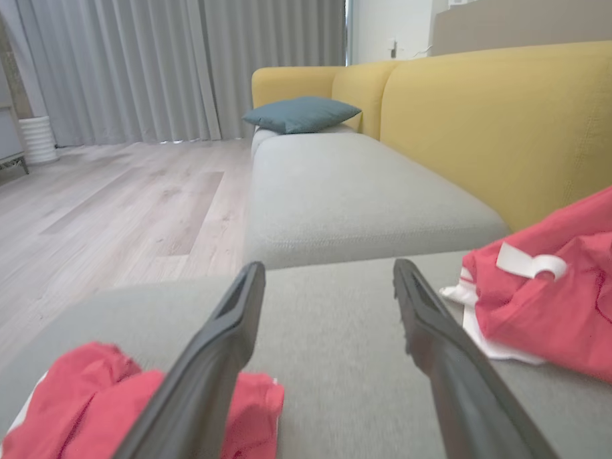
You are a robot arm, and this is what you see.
how much farther is point (224, 4) compared to the yellow backrest at (534, 120)
I need it in centimeters. 253 centimeters
The pale wooden floor at (66, 208) is less than 92 centimeters from camera, true? Return a boolean. false
How far from the camera would you say the teal cushion at (299, 113) is in centimeters? 165 centimeters
How far away does point (225, 24) sit from the point where this was shot in centimeters? 322 centimeters
Does the gap between the lens and point (336, 173) exceed 45 centimeters? Return a boolean. true
Tell me whether point (14, 53) is closer to the camera than point (188, 383). Return a boolean. false
Which is nearer in depth, point (284, 85) or point (350, 352)? point (350, 352)
